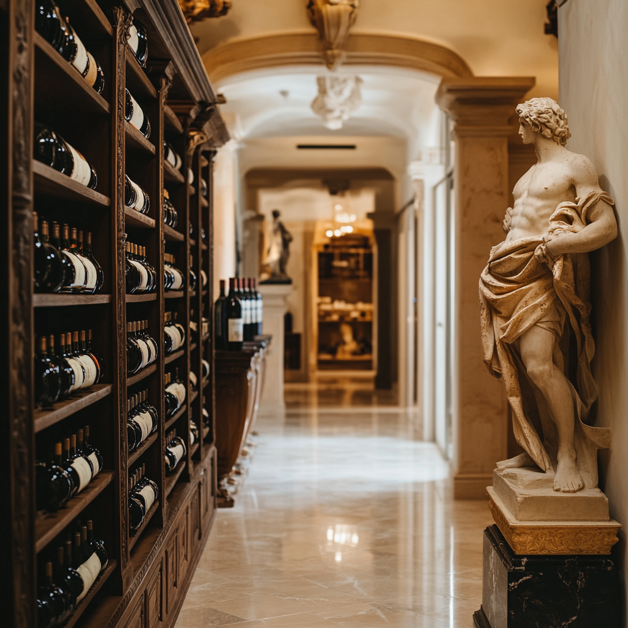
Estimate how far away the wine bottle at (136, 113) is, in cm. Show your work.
Opposite edges: (125, 91), (150, 132)
Real size ≈ 18.8 cm
Apparent size = √((150 − 125)² + (132 − 91)²) = 48 px
Focal length ≈ 730 px
Depth = focal length × real size ÷ apparent size = 730 × 18.8 ÷ 48 = 285.9 cm
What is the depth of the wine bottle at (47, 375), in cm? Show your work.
Opposite edges: (45, 336), (45, 407)
Real size ≈ 17.7 cm
Apparent size = 407 − 336 = 71 px
Depth = focal length × real size ÷ apparent size = 730 × 17.7 ÷ 71 = 182.0 cm
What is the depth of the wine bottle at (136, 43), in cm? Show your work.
Opposite edges: (136, 20), (139, 64)
Real size ≈ 17.0 cm
Apparent size = √((139 − 136)² + (64 − 20)²) = 44 px
Depth = focal length × real size ÷ apparent size = 730 × 17.0 ÷ 44 = 282.0 cm
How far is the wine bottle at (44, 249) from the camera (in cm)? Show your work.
Opposite edges: (35, 212), (36, 292)
Real size ≈ 20.3 cm
Apparent size = √((36 − 35)² + (292 − 212)²) = 80 px
Depth = focal length × real size ÷ apparent size = 730 × 20.3 ÷ 80 = 185.2 cm
